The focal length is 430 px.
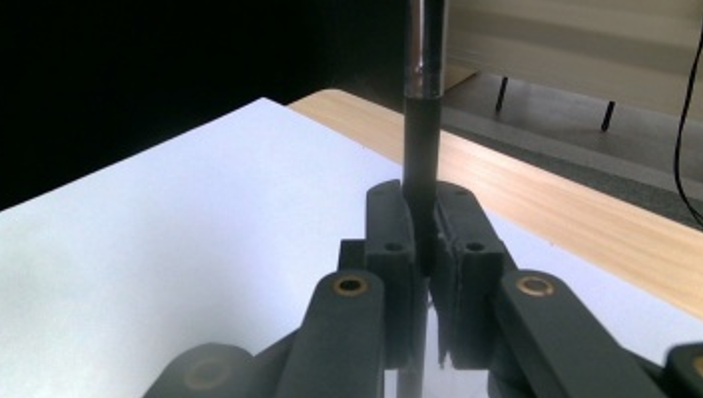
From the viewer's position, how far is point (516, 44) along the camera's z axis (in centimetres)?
134.7

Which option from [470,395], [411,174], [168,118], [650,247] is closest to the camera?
[411,174]

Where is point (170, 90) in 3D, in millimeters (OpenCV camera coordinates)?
(-307, -186, 751)

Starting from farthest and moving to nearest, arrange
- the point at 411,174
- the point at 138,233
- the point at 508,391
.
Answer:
the point at 138,233 → the point at 411,174 → the point at 508,391

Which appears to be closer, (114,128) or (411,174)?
(411,174)

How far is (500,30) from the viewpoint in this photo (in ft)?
4.480

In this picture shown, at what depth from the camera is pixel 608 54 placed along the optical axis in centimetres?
115.6

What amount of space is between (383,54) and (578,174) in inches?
30.46

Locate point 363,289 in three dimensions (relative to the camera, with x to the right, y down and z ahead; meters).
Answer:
(0.002, 0.014, 0.070)

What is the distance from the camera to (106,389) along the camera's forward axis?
0.851 ft

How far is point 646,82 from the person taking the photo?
1120mm

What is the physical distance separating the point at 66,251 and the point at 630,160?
156.3 cm

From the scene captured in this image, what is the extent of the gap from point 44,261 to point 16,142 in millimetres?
375

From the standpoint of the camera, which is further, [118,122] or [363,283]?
[118,122]

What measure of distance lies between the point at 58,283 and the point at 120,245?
48 millimetres

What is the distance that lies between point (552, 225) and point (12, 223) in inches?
18.52

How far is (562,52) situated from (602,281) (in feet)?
3.948

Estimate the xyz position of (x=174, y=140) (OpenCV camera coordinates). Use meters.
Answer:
(-0.196, -0.066, 0.493)

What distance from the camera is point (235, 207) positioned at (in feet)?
1.236

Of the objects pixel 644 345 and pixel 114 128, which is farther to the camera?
pixel 114 128

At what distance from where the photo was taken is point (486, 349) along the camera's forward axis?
8.0cm

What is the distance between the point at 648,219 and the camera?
0.325 m

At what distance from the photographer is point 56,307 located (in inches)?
12.46
